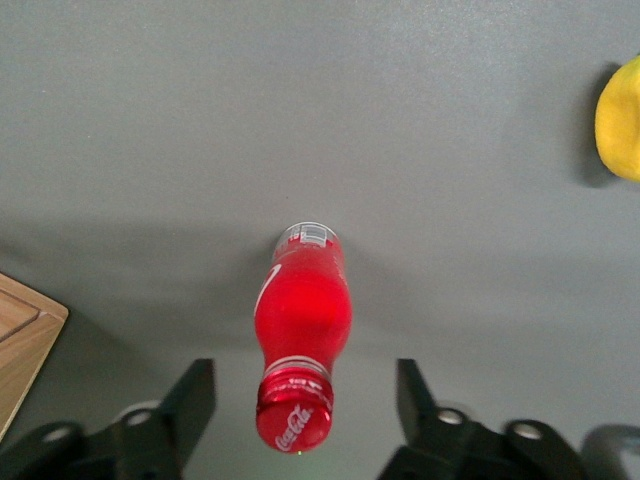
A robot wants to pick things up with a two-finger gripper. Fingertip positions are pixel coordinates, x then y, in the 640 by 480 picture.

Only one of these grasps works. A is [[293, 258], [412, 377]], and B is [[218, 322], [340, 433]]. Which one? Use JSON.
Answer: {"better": "B", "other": "misses"}

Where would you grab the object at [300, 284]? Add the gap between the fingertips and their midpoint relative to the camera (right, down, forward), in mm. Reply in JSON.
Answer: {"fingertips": [[234, 351], [357, 346]], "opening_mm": 50, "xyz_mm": [-11, 44, 155]}

